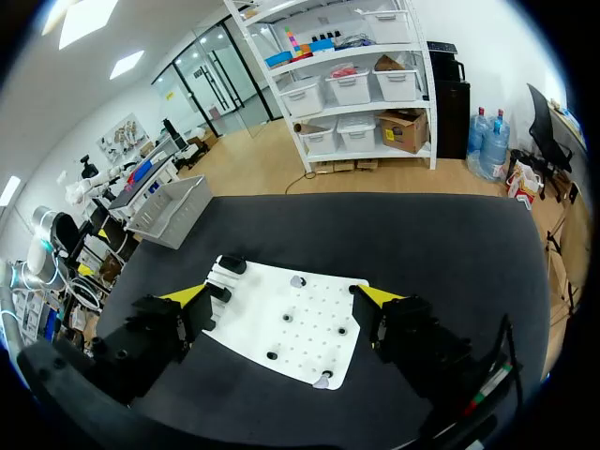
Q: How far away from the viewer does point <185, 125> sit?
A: I'd estimate 405.1 centimeters.
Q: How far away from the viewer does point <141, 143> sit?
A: I'd estimate 330.8 centimeters.
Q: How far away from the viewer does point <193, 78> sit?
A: I'd estimate 305.3 centimeters.
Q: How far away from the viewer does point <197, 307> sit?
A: I'd estimate 9.0 centimeters.
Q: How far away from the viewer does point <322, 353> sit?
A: I'd estimate 20.7 centimeters.
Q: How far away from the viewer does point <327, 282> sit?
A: I'd estimate 27.5 centimeters.
